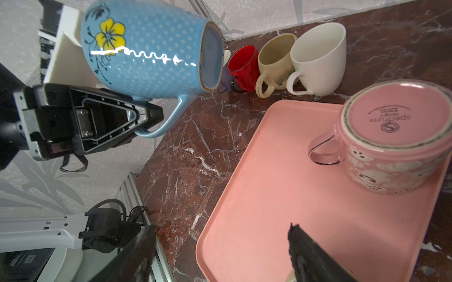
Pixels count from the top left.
Distance from the claw tips to the pink ghost-print mug at (x=389, y=134) is estimated at 178 millimetres.
For the fingertips to be even with the white mug at (x=319, y=49), the arm must advance 278 millimetres.
In its own frame, the gripper should go toward the cream mug at (x=276, y=68) by 124 millimetres to the right and 66 millimetres up.
To line the gripper up with the white mug at (x=319, y=49), it should move 192 millimetres to the right and 99 millimetres up.
For the fingertips to be even with the cream mug at (x=276, y=68), the arm must advance 302 millimetres.
